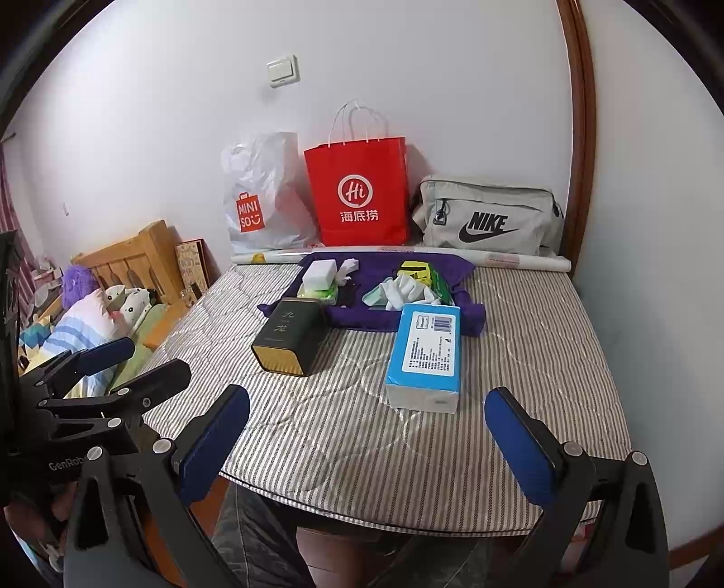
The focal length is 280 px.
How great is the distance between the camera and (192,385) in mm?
412

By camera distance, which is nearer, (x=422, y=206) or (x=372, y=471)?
(x=372, y=471)

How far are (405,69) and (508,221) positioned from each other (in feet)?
1.51

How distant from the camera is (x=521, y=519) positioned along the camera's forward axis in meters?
0.21

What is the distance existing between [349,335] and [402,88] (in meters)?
0.61

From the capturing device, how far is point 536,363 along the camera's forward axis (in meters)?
0.38

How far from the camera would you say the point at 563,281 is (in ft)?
1.74

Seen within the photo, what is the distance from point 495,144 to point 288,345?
2.243ft

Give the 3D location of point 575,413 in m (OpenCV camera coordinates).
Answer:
(0.295, 0.150, 0.296)

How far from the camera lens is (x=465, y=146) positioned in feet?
1.98

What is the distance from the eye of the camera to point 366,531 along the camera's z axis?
59.4cm

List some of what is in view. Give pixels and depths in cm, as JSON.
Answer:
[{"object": "blue tissue pack", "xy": [425, 353], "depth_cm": 34.8}]

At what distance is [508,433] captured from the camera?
89 mm

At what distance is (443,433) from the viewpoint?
31.7cm

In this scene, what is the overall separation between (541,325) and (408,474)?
35.0cm

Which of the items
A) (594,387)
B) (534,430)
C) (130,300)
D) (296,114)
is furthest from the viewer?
(130,300)

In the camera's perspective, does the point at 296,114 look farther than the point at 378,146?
Yes

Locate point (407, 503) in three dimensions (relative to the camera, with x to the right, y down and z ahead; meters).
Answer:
(0.044, 0.218, 0.254)
